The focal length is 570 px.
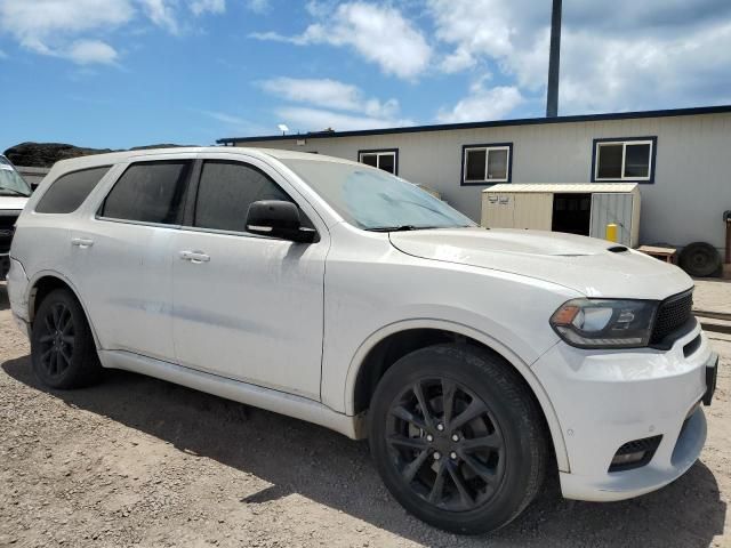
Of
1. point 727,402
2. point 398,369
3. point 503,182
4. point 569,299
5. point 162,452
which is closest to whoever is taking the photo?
point 569,299

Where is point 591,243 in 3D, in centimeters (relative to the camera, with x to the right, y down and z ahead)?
(119, -16, 302)

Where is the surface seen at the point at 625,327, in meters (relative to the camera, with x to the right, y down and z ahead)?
(0.99, 0.20, 2.19)

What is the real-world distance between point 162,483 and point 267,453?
1.94 ft

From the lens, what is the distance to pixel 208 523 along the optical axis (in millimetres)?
2555

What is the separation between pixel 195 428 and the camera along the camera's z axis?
3.58 m

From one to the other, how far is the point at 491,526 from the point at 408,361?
0.75 metres

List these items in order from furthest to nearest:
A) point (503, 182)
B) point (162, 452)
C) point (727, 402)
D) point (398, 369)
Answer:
1. point (503, 182)
2. point (727, 402)
3. point (162, 452)
4. point (398, 369)

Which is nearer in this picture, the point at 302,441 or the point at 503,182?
the point at 302,441

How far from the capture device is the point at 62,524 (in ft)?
8.30

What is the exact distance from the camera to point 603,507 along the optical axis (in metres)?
2.71

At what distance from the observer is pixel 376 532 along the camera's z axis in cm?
251

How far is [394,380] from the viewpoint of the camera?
2.54 meters

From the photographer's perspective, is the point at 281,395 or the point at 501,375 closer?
the point at 501,375

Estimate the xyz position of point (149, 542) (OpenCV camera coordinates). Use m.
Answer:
(-0.91, 1.13, 2.41)

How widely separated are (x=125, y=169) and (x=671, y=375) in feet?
11.5

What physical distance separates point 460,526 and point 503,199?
13067mm

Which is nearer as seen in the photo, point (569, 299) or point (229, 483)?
point (569, 299)

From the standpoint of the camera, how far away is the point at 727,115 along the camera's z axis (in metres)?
13.8

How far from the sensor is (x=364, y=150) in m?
18.4

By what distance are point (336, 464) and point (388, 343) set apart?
0.91 meters

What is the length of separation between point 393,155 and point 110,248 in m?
15.0

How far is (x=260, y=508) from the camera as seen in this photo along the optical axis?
8.79 ft
